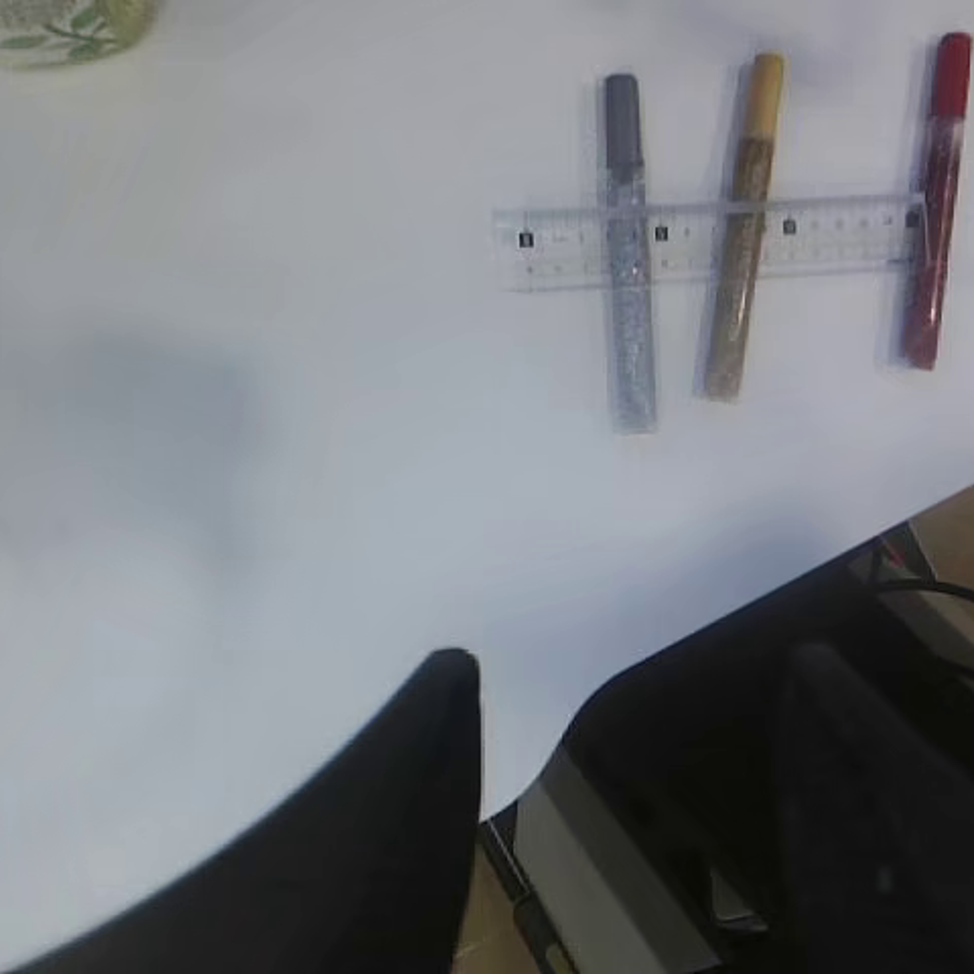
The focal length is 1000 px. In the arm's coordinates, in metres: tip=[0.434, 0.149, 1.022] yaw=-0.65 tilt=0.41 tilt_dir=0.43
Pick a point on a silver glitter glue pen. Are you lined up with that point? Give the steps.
Silver glitter glue pen: pixel (634, 374)
Going straight down, the gripper lands at: (487, 534)
Error right in the picture ≈ 0.052 m
Error up in the picture ≈ 0.060 m
Picture right, in the arm's axes = (cos(yaw), sin(yaw)) = (cos(-0.65), sin(-0.65)) = (0.796, -0.605)
Picture up, in the arm's axes = (-sin(yaw), cos(yaw)) = (0.605, 0.796)
Move = error right · picture right + error up · picture up = 0.052 · (0.796, -0.605) + 0.060 · (0.605, 0.796) = (0.078, 0.016) m
Goal = tip + move = (0.434, 0.149) + (0.078, 0.016) = (0.512, 0.165) m
Distance to move = √(0.078² + 0.016²) = 0.080 m
Lined up (within 0.02 m)? 0.080 ≥ 0.02, so no
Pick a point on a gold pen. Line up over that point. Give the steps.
Gold pen: pixel (755, 153)
Going straight down, the gripper lands at: (487, 534)
Error right in the picture ≈ 0.098 m
Error up in the picture ≈ 0.142 m
Picture right, in the arm's axes = (cos(yaw), sin(yaw)) = (cos(-0.65), sin(-0.65)) = (0.796, -0.605)
Picture up, in the arm's axes = (-sin(yaw), cos(yaw)) = (0.605, 0.796)
Move = error right · picture right + error up · picture up = 0.098 · (0.796, -0.605) + 0.142 · (0.605, 0.796) = (0.164, 0.054) m
Goal = tip + move = (0.434, 0.149) + (0.164, 0.054) = (0.598, 0.203) m
Distance to move = √(0.164² + 0.054²) = 0.173 m
Lined up before moving (within 0.02 m)? 0.173 ≥ 0.02, so no
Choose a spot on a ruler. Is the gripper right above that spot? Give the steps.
Ruler: pixel (830, 234)
Going straight down, the gripper lands at: (487, 534)
Error right in the picture ≈ 0.133 m
Error up in the picture ≈ 0.116 m
Picture right, in the arm's axes = (cos(yaw), sin(yaw)) = (cos(-0.65), sin(-0.65)) = (0.796, -0.605)
Picture up, in the arm's axes = (-sin(yaw), cos(yaw)) = (0.605, 0.796)
Move = error right · picture right + error up · picture up = 0.133 · (0.796, -0.605) + 0.116 · (0.605, 0.796) = (0.176, 0.012) m
Goal = tip + move = (0.434, 0.149) + (0.176, 0.012) = (0.610, 0.161) m
Distance to move = √(0.176² + 0.012²) = 0.176 m
Lined up (within 0.02 m)? 0.176 ≥ 0.02, so no
